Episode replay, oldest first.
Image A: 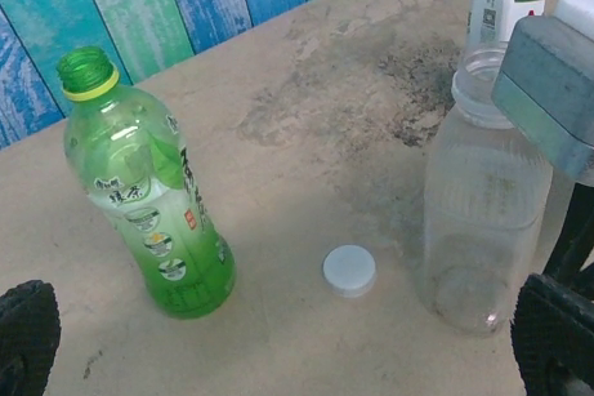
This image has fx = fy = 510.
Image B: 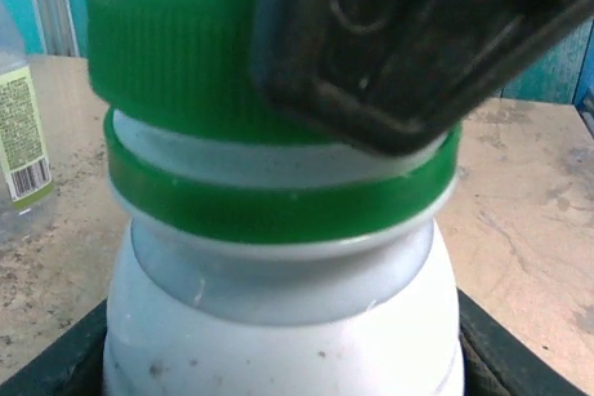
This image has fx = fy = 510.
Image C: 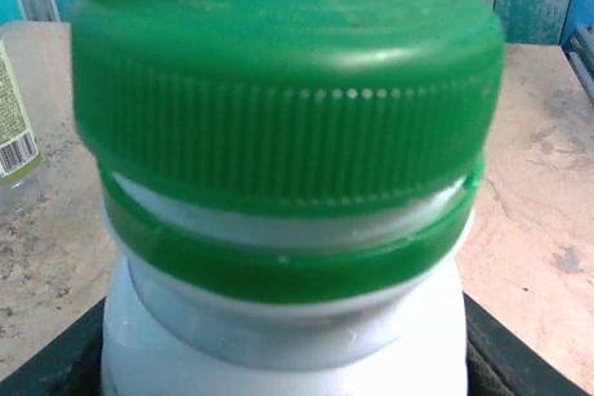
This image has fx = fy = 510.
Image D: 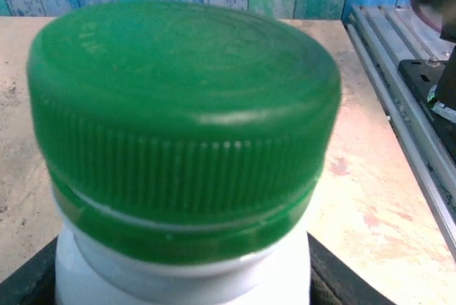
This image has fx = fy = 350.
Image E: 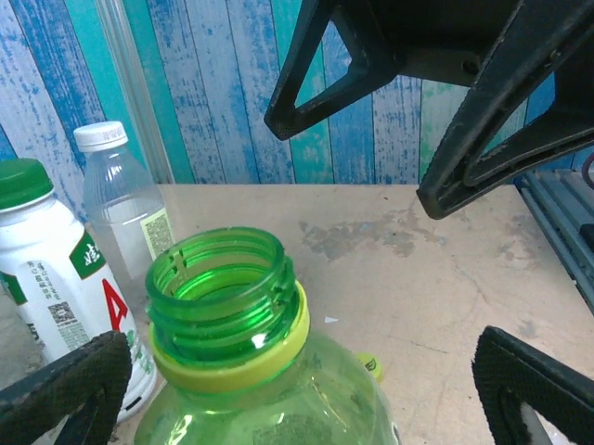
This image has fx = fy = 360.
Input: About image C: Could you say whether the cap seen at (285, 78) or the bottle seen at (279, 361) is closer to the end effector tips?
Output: the bottle
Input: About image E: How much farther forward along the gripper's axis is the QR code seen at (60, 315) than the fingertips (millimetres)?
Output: 106 millimeters
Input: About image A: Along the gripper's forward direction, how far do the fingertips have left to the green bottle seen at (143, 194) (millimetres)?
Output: 168 millimeters
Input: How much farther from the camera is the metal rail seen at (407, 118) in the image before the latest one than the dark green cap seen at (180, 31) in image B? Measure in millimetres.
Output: 317 millimeters
